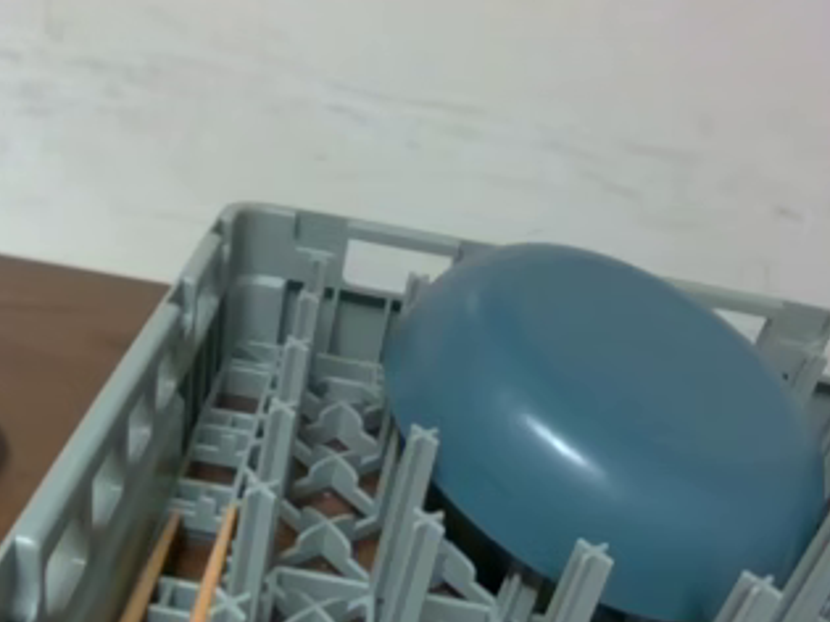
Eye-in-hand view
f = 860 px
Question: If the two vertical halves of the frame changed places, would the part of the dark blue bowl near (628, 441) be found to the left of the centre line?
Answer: Yes

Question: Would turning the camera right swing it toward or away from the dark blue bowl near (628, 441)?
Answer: Toward

